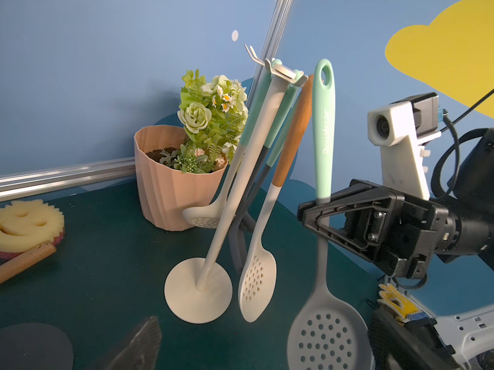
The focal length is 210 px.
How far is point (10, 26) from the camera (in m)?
0.29
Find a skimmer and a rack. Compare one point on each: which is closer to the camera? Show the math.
Skimmer: pixel (323, 140), depth ≈ 18.4 cm
Rack: pixel (193, 303), depth ≈ 40.7 cm
Compare the depths: 18.4 < 40.7
Closer to the camera: skimmer
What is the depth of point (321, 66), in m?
0.17
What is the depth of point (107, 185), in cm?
52.3
